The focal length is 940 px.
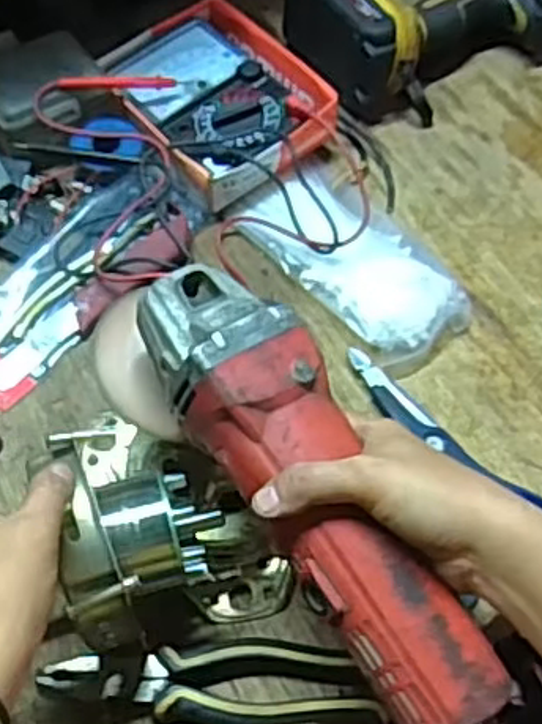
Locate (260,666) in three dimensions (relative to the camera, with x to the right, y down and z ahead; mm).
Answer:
(-6, 182, 541)

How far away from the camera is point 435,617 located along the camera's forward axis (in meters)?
0.419

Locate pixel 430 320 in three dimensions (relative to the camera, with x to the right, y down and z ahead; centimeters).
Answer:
(10.9, -2.6, 66.5)

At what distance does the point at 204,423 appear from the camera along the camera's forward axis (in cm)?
46.0

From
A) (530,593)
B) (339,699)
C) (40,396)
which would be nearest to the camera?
(530,593)

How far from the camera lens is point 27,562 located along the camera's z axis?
1.330ft

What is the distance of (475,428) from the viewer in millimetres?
637

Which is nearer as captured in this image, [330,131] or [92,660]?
[92,660]

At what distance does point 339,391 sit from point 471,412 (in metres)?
0.090

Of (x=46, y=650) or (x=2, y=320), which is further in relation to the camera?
(x=2, y=320)

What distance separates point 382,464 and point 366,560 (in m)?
0.045

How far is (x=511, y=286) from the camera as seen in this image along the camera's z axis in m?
0.703

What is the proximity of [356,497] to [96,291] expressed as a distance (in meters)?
0.318

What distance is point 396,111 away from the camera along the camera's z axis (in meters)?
0.804

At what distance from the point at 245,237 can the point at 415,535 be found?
35.6cm

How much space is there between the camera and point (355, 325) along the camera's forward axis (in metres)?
0.667

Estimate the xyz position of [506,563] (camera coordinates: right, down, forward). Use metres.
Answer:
(0.100, 0.087, 0.400)

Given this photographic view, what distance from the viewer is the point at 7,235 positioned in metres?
0.687

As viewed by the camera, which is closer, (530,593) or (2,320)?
(530,593)

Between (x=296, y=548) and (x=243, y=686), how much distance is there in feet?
0.458

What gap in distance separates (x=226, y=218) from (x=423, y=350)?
0.605 ft

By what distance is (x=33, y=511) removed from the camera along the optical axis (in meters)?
0.424

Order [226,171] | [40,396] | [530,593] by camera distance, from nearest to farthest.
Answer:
1. [530,593]
2. [40,396]
3. [226,171]
